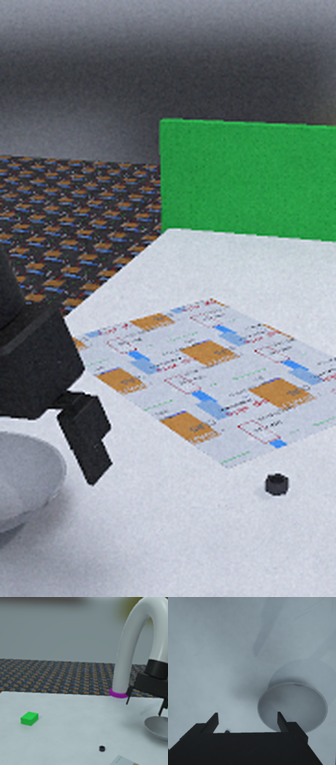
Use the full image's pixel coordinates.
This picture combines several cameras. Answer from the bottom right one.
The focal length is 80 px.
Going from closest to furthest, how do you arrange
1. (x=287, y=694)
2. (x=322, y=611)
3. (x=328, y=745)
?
(x=322, y=611) < (x=287, y=694) < (x=328, y=745)

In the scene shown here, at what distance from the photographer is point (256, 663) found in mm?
166

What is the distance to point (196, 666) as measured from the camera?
0.203m

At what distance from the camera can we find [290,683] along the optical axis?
13.8 cm

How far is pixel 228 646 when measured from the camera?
0.548ft

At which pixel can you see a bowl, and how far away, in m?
[293, 705], 0.177 m

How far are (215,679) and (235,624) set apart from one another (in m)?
0.130

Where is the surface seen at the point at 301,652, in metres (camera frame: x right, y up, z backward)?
(0.089, 0.051, -0.140)

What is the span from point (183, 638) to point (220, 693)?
150 mm

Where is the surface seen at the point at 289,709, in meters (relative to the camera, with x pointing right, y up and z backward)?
(0.088, -0.067, -0.183)

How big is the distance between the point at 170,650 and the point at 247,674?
0.662ft

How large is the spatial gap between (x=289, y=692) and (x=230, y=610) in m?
0.192

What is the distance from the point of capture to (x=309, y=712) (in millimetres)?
166

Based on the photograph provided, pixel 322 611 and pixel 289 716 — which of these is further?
pixel 289 716

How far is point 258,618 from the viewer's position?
0.138 metres

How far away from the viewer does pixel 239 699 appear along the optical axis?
210mm

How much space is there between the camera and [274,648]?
148 mm
